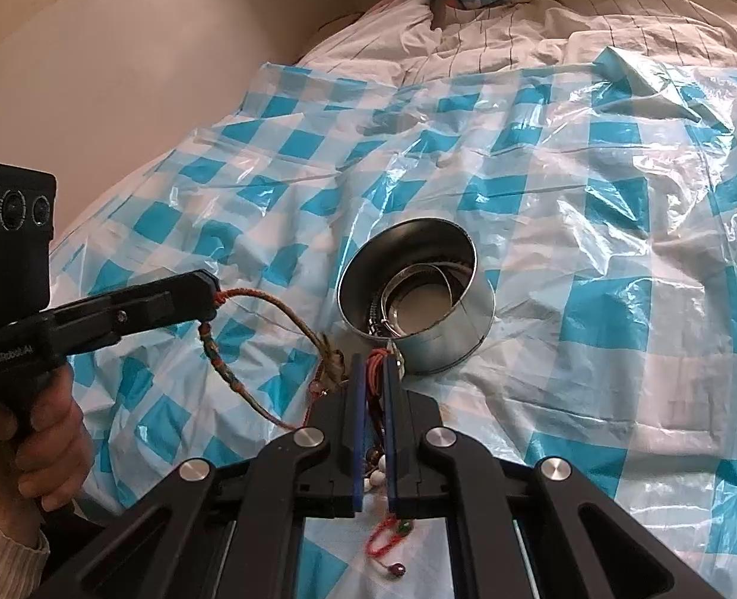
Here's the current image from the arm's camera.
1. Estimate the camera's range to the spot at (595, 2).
about 48 centimetres
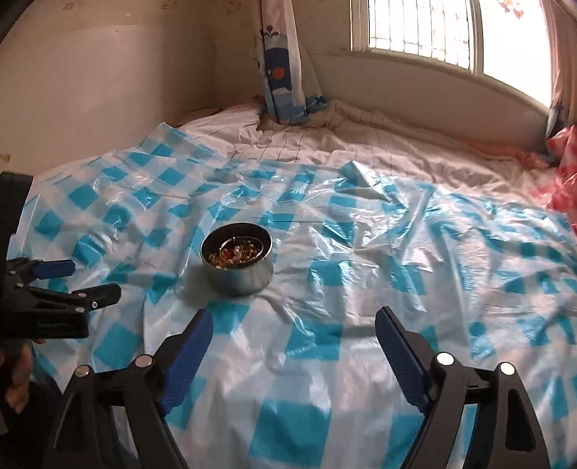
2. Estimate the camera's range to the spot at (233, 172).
about 61 centimetres
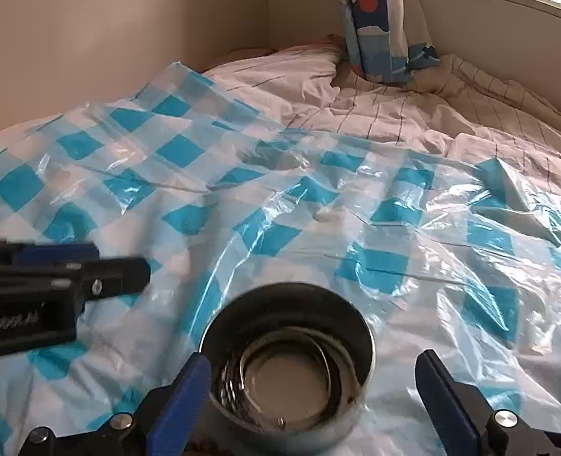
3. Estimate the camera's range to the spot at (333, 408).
about 17 centimetres
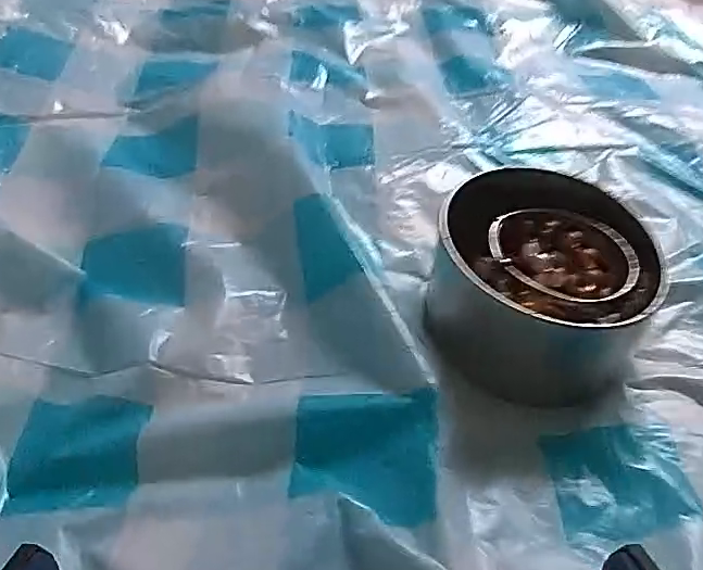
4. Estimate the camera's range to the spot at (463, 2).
about 57 centimetres
